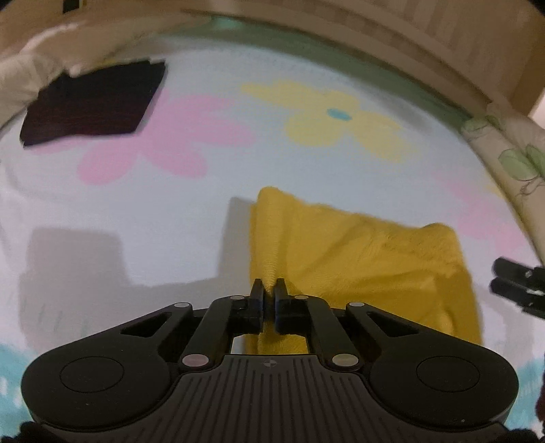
the yellow cloth at (358, 252) distance to camera: 7 in
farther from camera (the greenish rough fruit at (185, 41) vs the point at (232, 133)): not in this picture
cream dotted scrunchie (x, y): cream dotted scrunchie not found
